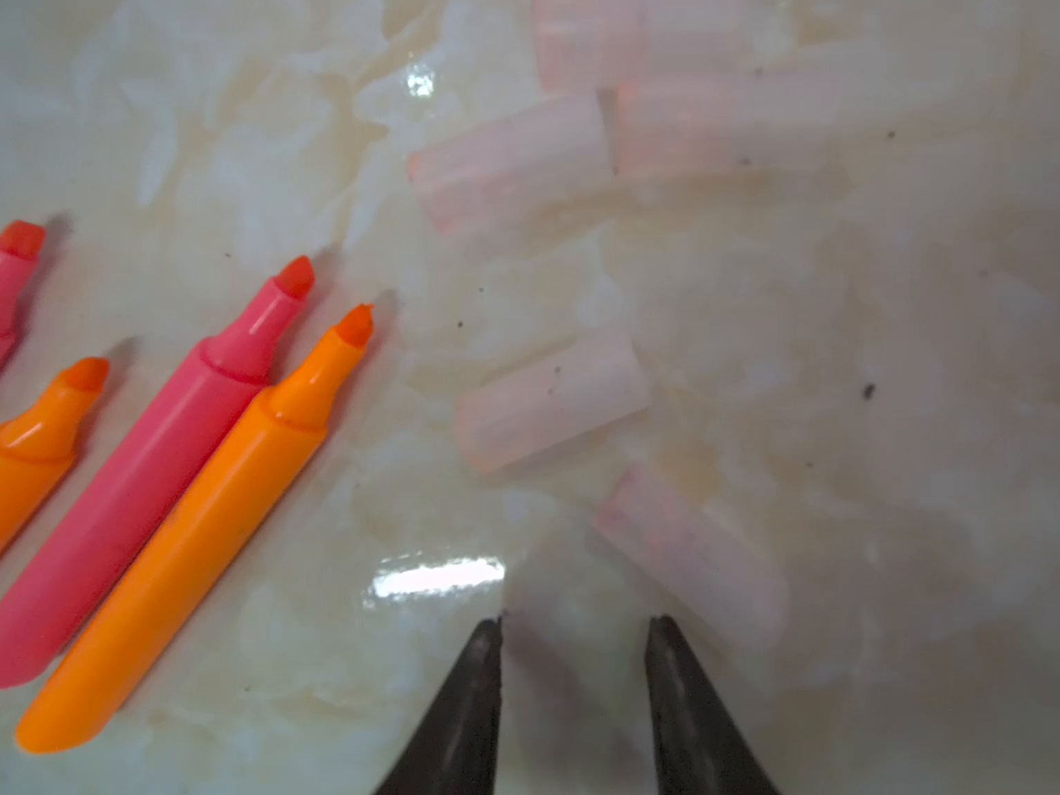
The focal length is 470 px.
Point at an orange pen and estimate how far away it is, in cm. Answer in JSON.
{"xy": [278, 432], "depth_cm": 9.2}
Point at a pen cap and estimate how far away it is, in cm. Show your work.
Pixel: (583, 386)
Edges: (457, 438), (638, 362)
Size in the image = sqrt((638 - 457)^2 + (438 - 362)^2) = 196 px
True size ≈ 4.1 cm
Distance from the camera = focal length * true size / size in the image = 470 * 4.1 / 196 = 9.8 cm
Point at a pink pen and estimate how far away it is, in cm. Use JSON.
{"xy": [148, 473], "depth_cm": 9.6}
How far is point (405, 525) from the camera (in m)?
0.103
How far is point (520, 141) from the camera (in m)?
0.086
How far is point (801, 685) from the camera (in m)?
0.094
